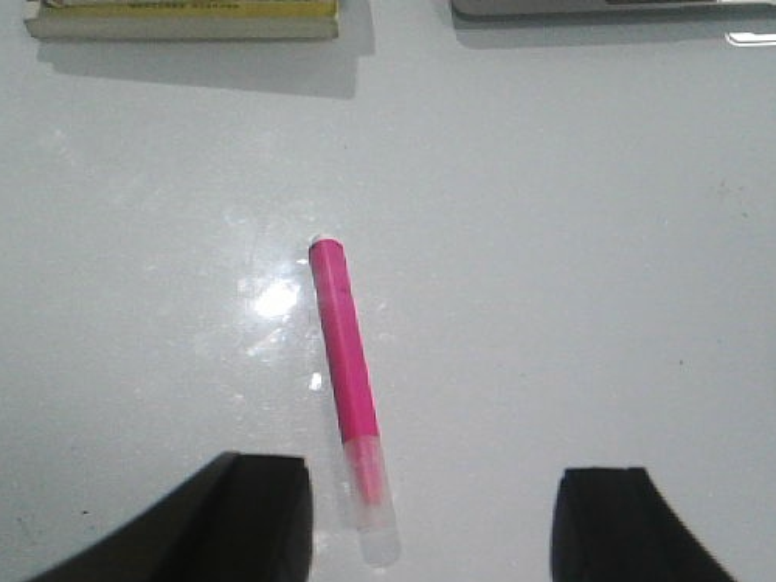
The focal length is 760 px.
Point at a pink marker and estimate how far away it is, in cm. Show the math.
Position in the image: (339, 317)
Edge pixels: (325, 238), (383, 565)
Apparent size = sqrt((383 - 325)^2 + (565 - 238)^2) = 332 px
True size: about 14.0 cm
Depth = focal length * true size / apparent size = 760 * 14.0 / 332 = 32.0 cm
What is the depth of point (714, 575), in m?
0.090
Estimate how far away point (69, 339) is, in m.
0.322
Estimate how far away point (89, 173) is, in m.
0.357
